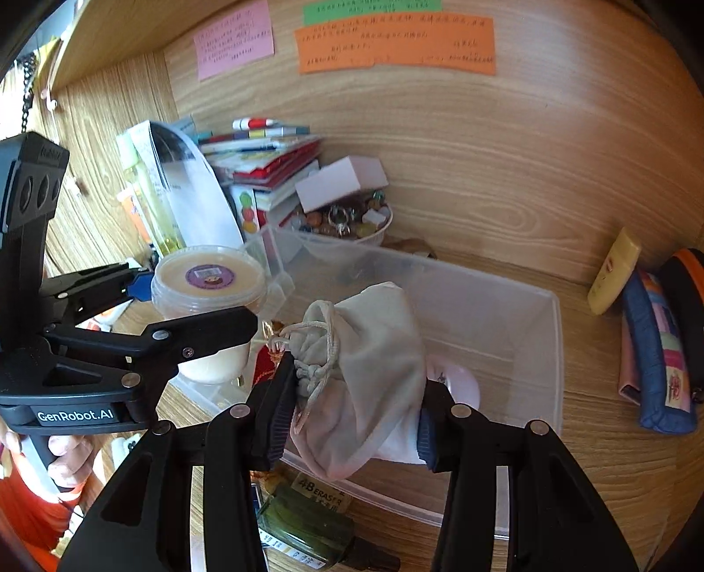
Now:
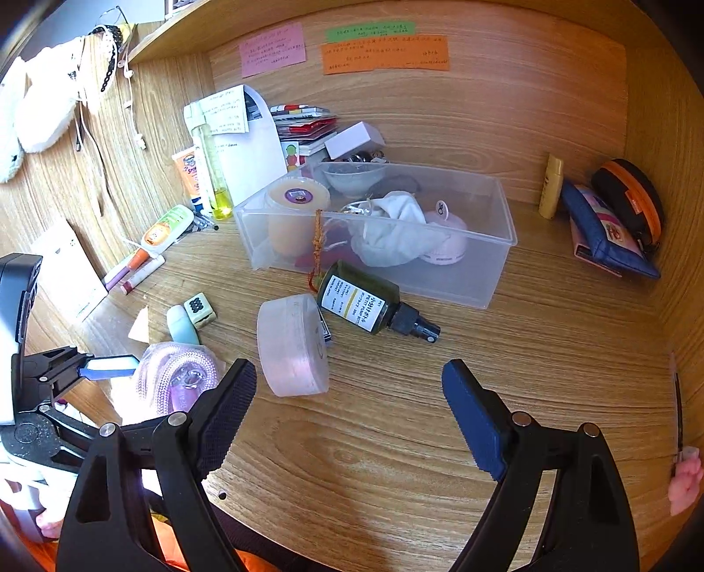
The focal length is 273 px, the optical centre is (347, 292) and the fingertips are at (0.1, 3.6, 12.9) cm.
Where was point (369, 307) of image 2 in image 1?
[309, 560]
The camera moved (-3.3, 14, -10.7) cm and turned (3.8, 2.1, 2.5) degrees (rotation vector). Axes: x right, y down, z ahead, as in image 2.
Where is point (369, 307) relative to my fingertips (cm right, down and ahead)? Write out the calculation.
Match in image 1: (309, 560)
Lens distortion: too large to triangulate
Depth ≈ 18.7 cm
Right of the camera = (x - centre x) * depth / focal length = (369 - 347) * 18.7 / 273 = 1.5 cm
Down from the camera = (y - centre y) * depth / focal length = (307 - 292) * 18.7 / 273 = 1.0 cm
From the fingertips = (right, down, depth) - fingertips = (1.5, 1.0, 18.7) - (0.1, 3.6, 12.9) = (1.4, -2.6, 5.8) cm
Between the fingers? no
